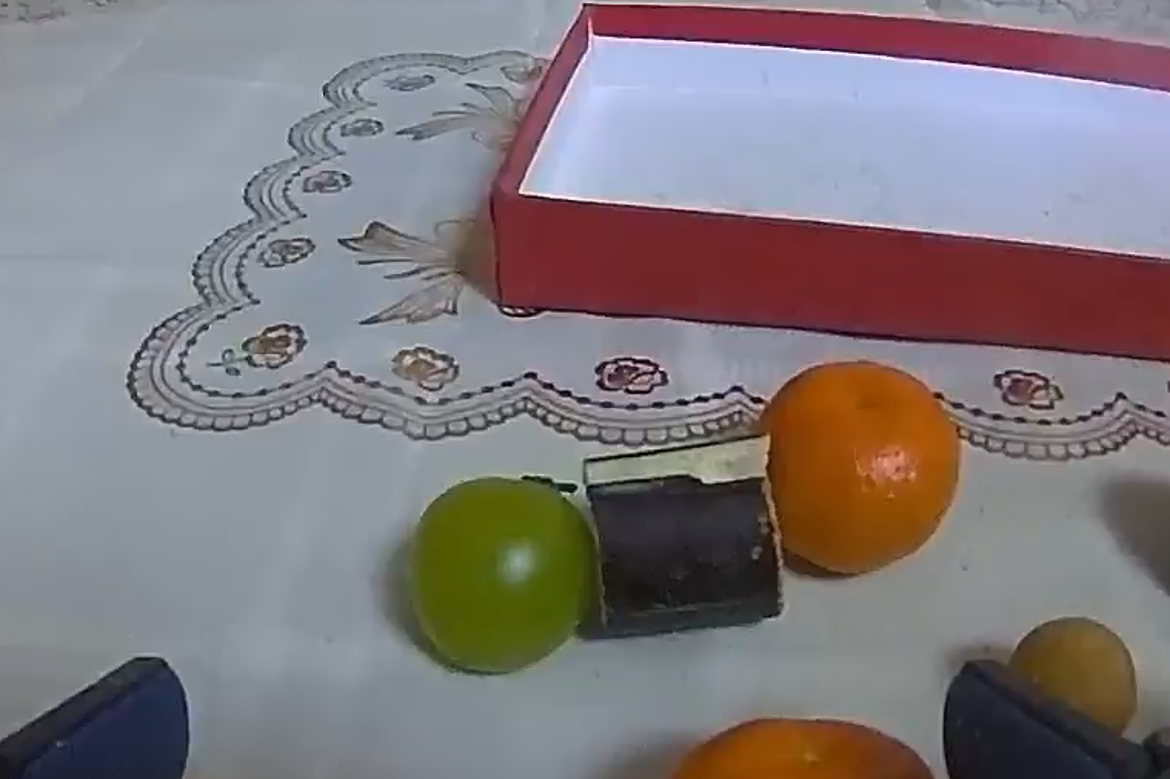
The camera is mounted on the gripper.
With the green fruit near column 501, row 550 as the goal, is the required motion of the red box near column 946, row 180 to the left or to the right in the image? Left.
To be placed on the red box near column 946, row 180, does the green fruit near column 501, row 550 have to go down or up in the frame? Up.
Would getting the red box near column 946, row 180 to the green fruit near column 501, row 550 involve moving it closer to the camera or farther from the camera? Closer.
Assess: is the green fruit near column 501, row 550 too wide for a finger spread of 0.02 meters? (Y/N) Y.
